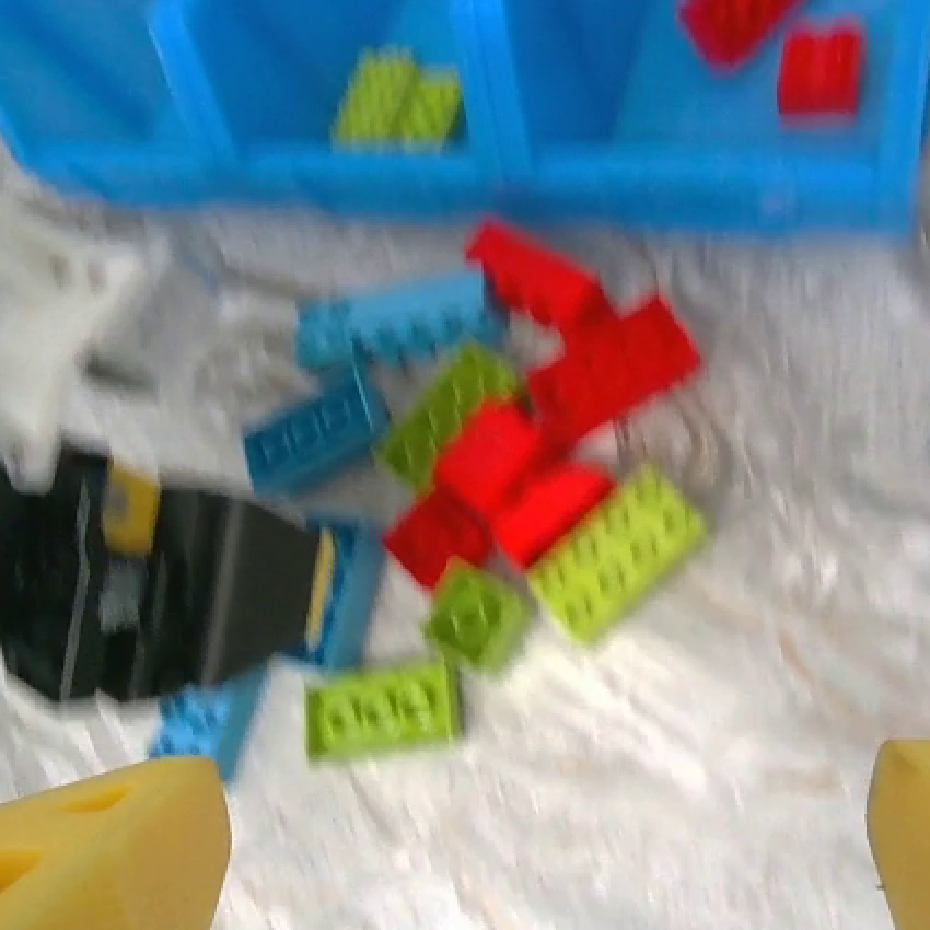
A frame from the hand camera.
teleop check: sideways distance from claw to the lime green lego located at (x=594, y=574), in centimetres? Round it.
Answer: 2 cm to the right
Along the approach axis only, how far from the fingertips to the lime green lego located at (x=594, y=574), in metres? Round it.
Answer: 0.20 m
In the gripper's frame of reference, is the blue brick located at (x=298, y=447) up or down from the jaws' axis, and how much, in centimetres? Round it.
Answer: 8 cm down
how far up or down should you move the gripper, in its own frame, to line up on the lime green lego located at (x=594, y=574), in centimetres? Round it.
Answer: 10 cm down
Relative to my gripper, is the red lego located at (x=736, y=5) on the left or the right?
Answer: right
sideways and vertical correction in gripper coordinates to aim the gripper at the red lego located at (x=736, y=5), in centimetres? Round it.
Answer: 9 cm to the right; 10 cm up
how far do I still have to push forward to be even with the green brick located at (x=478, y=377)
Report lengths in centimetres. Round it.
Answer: 27 cm
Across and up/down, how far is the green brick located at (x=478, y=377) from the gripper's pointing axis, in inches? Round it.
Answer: 1 in to the left; 2 in down
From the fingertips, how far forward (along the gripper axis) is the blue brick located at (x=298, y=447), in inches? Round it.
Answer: 11 in
